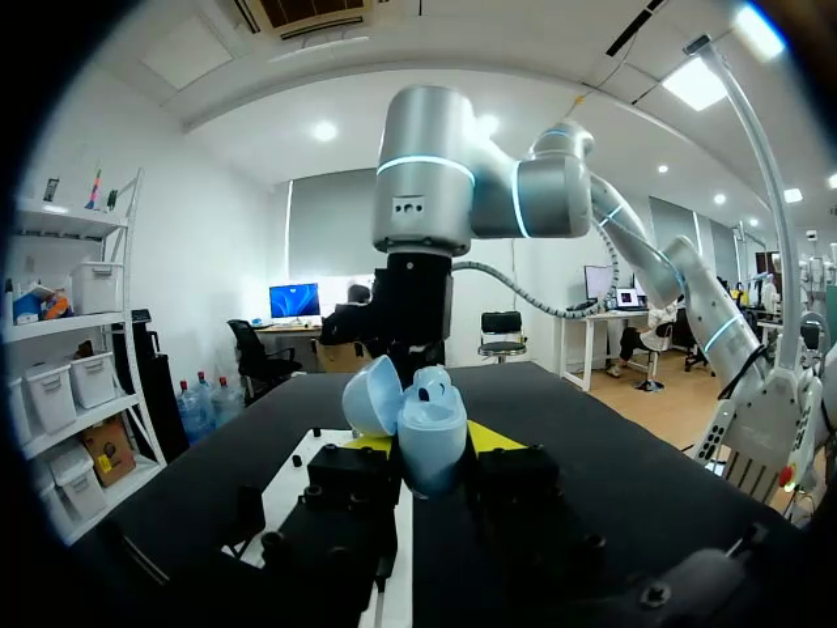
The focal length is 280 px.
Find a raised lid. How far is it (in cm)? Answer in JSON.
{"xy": [373, 397], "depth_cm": 10.9}
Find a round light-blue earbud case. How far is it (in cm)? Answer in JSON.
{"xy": [427, 415], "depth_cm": 10.6}
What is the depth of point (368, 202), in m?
2.74
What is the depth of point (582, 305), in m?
2.22
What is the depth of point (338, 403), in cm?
49.7
